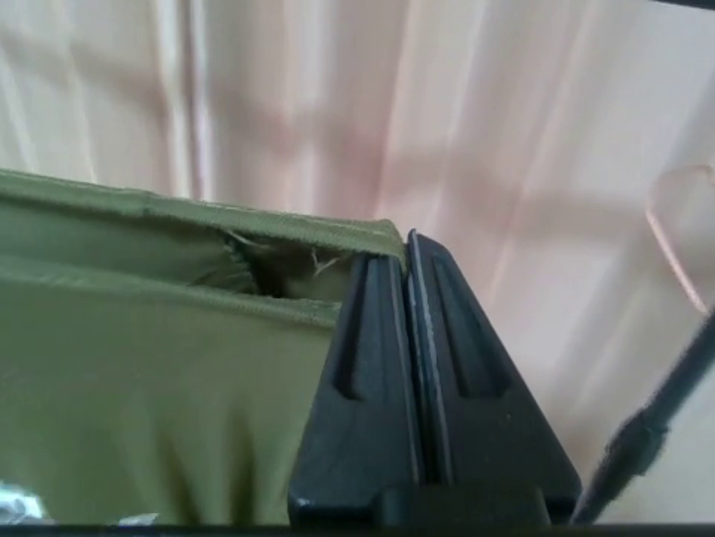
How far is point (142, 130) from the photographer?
2.124ft

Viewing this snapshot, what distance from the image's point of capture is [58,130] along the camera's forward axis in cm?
68.9

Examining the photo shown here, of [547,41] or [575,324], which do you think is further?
[575,324]

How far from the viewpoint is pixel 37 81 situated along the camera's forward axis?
2.113 ft

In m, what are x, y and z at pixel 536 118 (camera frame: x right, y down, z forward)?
(0.187, -0.156, 0.496)

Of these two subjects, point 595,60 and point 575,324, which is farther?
point 575,324

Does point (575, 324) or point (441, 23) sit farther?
point (575, 324)

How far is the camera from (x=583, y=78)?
0.461 metres

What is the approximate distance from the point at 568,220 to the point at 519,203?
0.197 feet

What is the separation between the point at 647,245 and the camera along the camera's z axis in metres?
0.557

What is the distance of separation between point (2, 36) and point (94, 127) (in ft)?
0.475

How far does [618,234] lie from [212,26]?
0.518m

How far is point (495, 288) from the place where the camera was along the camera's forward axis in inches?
25.28

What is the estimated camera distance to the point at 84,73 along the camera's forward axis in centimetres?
61.8

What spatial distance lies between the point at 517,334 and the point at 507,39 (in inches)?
15.75

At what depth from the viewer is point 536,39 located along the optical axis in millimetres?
450

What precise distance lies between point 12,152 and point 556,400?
940 mm

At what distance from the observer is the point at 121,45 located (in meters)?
0.577

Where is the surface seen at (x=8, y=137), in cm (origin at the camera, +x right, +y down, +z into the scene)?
(-52.4, -19.6, 72.4)

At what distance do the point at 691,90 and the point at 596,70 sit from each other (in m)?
0.091

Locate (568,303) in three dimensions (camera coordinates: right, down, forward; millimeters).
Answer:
(279, 46, 629)
